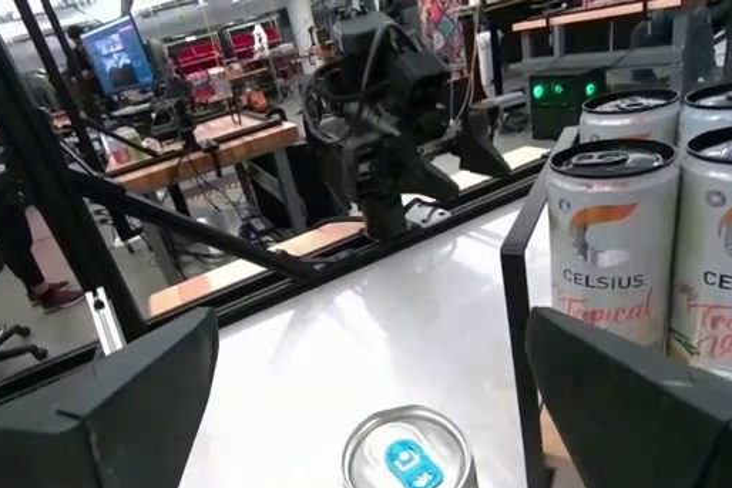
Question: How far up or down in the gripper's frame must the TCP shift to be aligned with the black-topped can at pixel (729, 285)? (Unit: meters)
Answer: The gripper should go 0.030 meters down.

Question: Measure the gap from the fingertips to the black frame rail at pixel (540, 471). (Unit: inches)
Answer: 8.8 inches, roughly.

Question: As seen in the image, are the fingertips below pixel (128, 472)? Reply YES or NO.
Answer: NO.

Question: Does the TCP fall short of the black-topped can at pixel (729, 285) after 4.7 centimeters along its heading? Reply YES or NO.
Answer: YES

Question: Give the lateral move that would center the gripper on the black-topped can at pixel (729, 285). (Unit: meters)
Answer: 0.169 meters right, approximately.

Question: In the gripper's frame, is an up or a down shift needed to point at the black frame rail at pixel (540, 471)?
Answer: The gripper should go down.

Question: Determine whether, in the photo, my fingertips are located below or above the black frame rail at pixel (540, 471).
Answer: In the photo, the fingertips are above the black frame rail at pixel (540, 471).

